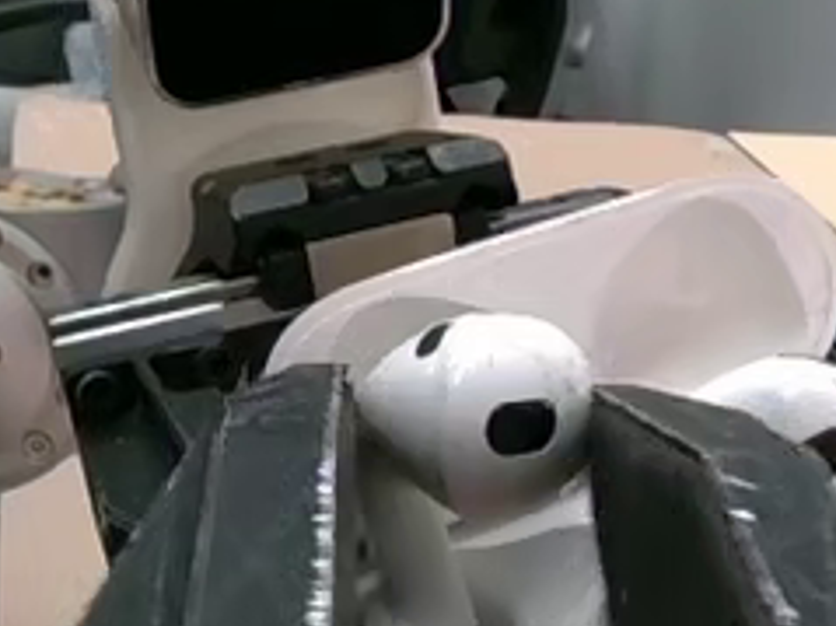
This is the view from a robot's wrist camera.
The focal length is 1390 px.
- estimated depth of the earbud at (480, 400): 10 centimetres
